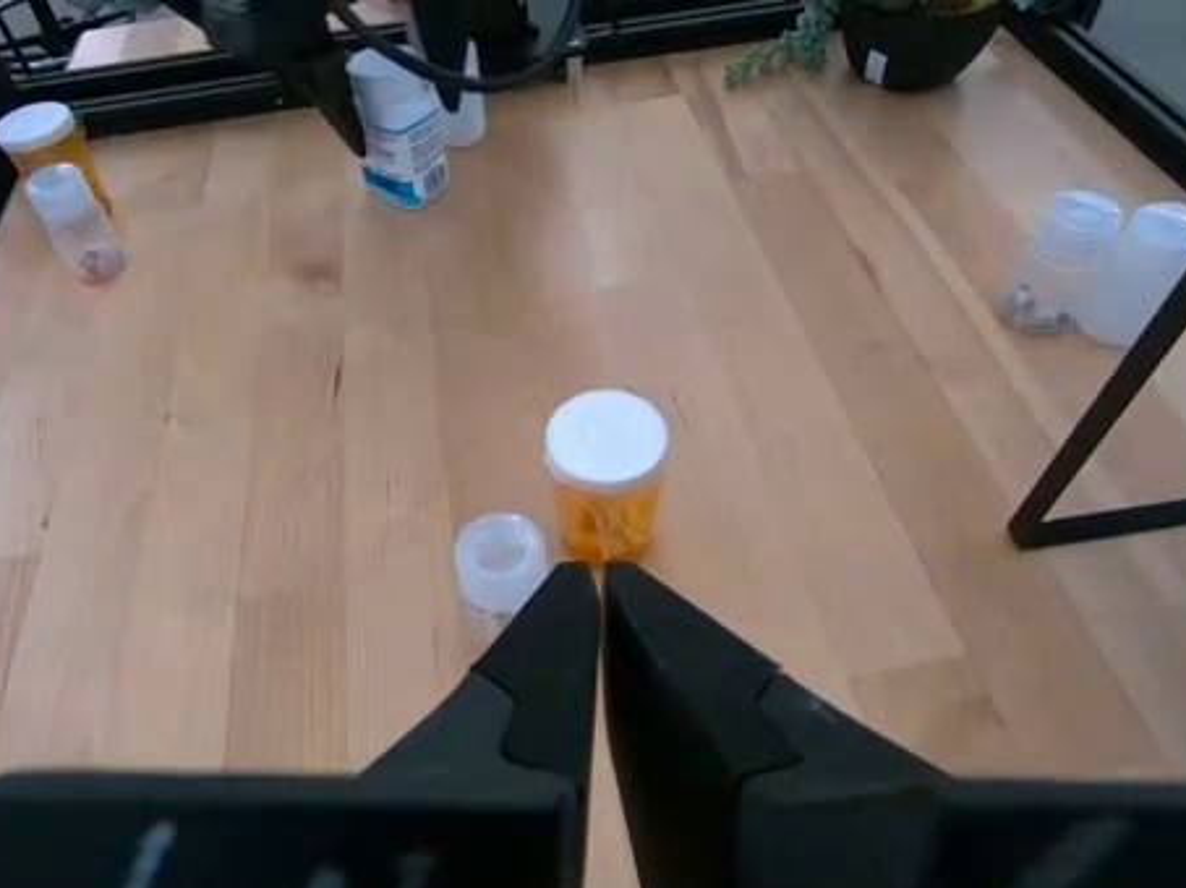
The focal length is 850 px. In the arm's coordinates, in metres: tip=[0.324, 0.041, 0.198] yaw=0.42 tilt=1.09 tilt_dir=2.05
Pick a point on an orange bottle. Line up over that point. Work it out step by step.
Orange bottle: at (604, 471)
Where the gripper would land: below the picture
Error right in the picture ≈ 0.009 m
Error up in the picture ≈ 0.141 m
Picture right, in the arm's axes = (cos(yaw), sin(yaw)) = (cos(0.42), sin(0.42)) = (0.913, 0.408)
Picture up, in the arm's axes = (-sin(yaw), cos(yaw)) = (-0.408, 0.913)
Move = error right · picture right + error up · picture up = 0.009 · (0.913, 0.408) + 0.141 · (-0.408, 0.913) = (-0.049, 0.132) m
Goal = tip + move = (0.324, 0.041) + (-0.049, 0.132) = (0.275, 0.173) m
Length of the move = √((-0.049)² + 0.132²) = 0.141 m
Lined up before the move (within 0.02 m)? 0.141 ≥ 0.02, so no
